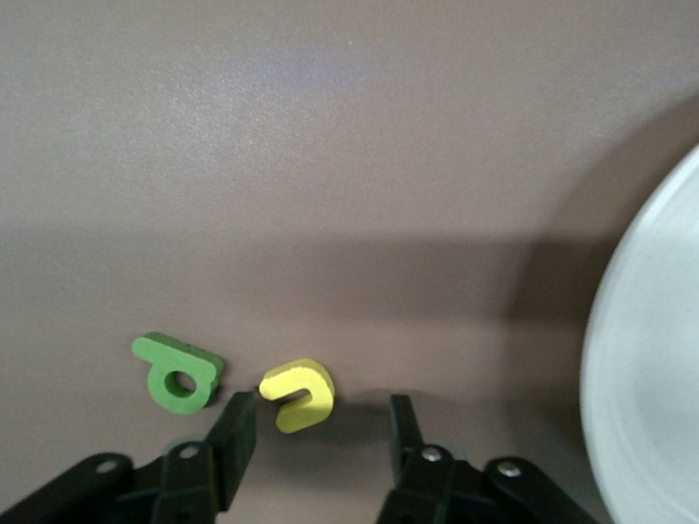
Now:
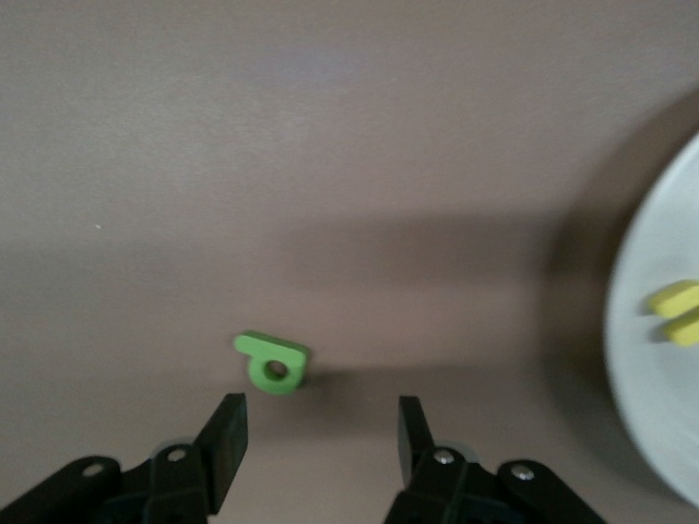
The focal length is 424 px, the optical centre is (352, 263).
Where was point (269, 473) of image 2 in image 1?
hidden
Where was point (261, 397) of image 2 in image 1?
[161, 414]
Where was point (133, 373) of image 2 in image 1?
[9, 370]
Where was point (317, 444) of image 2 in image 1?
hidden
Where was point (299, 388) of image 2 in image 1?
[205, 407]
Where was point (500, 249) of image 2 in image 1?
[458, 270]
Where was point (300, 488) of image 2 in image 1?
out of view
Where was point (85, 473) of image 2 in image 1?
on the gripper
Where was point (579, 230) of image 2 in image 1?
[550, 258]
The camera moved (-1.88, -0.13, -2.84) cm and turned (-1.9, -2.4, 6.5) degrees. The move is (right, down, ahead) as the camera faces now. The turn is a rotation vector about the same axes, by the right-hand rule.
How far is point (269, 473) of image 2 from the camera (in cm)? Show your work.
In image 1: hidden, so can't triangulate
Depth ≈ 20.8 cm
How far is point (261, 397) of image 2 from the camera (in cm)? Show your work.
In image 1: (161, 414)
Lens distortion: small
With the camera's turn undone = (161, 414) rotated by (1.9, 2.4, -6.5) degrees = (201, 415)
Parallax in x = 201 - 261 = -60 px
Pixels from centre = 201 - 352 = -151 px
Depth = (focal length × move right - pixels from centre × move ahead) / parallax = (424 × (-1.88) - (-151) × (-2.84)) / (-60) = (-797.12 - 428.84) / (-60) = -1225.96 / (-60) = 20.4 cm
